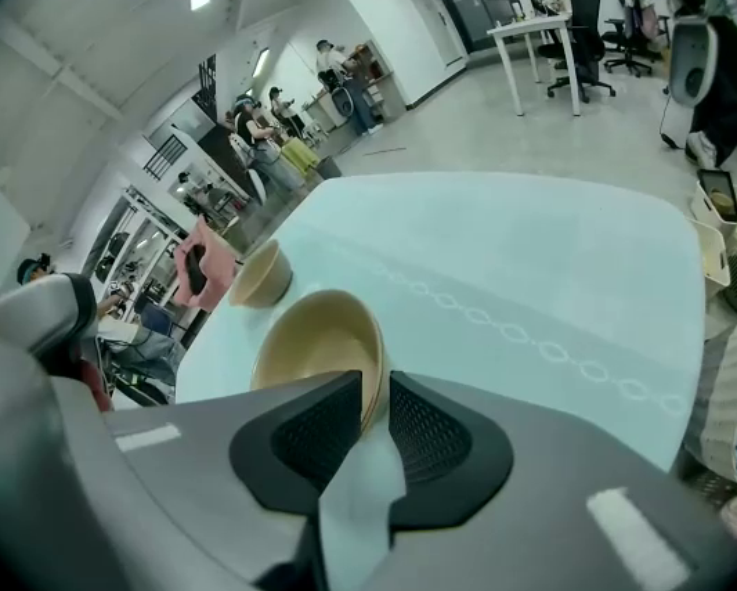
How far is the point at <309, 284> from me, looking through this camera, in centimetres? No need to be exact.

Its depth is about 28 cm.

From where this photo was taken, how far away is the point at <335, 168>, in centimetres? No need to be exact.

It's roughly 232 cm from the lens.

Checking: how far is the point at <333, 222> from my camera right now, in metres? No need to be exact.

About 0.33 m.

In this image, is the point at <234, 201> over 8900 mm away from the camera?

No

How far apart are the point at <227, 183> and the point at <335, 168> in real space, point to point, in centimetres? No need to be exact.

I get 364 cm.

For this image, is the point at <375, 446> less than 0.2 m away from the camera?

Yes

